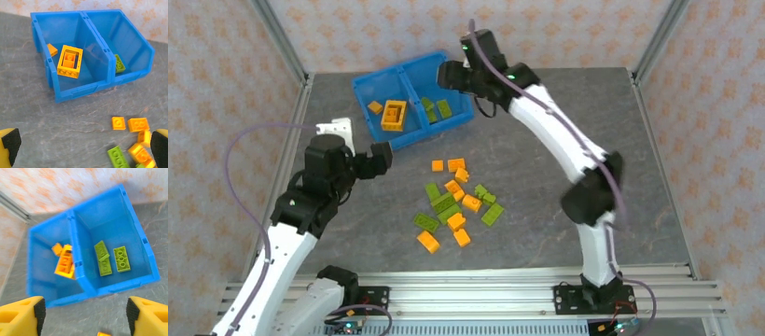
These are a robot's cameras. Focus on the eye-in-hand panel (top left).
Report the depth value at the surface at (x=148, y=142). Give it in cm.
33.3
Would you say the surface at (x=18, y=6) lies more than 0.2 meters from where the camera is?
Yes
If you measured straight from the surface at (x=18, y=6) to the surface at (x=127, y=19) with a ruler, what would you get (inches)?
15.9
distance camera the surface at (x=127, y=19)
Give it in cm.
45.5
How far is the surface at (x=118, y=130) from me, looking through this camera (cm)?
36.4
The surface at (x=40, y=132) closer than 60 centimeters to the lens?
Yes
